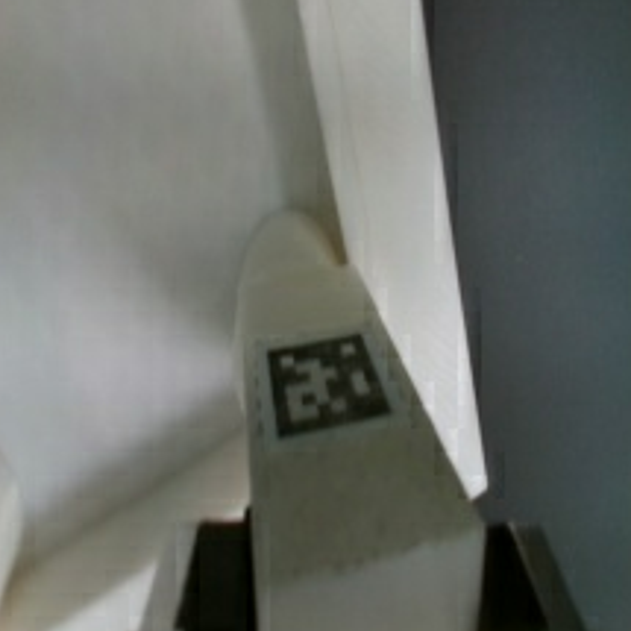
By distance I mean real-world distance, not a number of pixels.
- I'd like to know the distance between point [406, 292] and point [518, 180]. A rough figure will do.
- 5 centimetres
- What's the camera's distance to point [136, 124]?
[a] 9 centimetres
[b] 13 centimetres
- [b] 13 centimetres
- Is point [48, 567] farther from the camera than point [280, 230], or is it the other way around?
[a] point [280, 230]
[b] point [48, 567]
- [b] point [48, 567]
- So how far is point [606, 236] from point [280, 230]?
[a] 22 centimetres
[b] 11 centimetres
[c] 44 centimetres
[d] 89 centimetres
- [b] 11 centimetres
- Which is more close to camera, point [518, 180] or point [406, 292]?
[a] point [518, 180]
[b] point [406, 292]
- [b] point [406, 292]
